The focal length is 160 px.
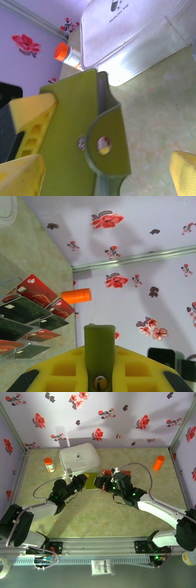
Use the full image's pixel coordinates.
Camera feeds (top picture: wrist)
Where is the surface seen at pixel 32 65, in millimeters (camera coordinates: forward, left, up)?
(704, 284, 142)

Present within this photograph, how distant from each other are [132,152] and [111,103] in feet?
0.75

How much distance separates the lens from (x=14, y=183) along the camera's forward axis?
0.222 ft

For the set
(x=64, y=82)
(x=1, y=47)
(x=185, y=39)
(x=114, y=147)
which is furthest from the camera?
(x=1, y=47)

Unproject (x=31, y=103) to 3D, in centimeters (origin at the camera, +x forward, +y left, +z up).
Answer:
(13.4, 5.5, -0.4)

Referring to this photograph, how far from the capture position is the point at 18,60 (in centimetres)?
66.9

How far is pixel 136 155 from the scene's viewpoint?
0.30 metres

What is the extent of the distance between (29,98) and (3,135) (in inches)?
1.49

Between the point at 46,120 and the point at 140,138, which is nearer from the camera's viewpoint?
the point at 46,120

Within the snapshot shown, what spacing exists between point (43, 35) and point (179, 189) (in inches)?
31.29

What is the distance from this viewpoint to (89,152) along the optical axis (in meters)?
0.09

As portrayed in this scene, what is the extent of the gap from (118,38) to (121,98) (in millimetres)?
139

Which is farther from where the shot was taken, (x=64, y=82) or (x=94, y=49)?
(x=94, y=49)

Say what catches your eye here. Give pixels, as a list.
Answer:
- card holder (82, 139)

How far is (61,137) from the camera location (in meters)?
0.12

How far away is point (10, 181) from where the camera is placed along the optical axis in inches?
2.56

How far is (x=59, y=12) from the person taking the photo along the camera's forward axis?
2.164 ft

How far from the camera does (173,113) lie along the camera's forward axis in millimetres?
272
